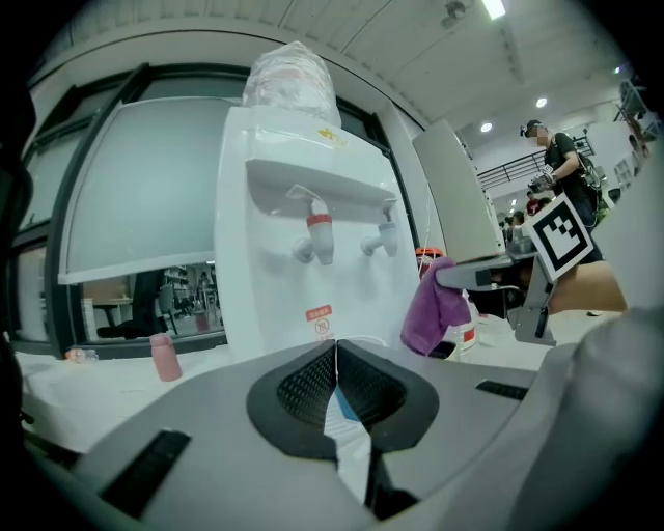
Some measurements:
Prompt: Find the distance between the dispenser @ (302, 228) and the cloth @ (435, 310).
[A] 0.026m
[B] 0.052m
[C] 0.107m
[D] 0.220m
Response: D

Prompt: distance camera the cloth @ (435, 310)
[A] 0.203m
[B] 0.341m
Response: A

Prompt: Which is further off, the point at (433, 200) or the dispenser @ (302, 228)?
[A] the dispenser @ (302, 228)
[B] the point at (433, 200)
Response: B

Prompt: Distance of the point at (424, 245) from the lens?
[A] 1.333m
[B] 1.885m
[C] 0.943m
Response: A

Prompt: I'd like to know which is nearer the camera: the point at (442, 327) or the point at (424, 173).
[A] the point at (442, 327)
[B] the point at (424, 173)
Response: A

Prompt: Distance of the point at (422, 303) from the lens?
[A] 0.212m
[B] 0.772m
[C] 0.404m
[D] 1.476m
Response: A

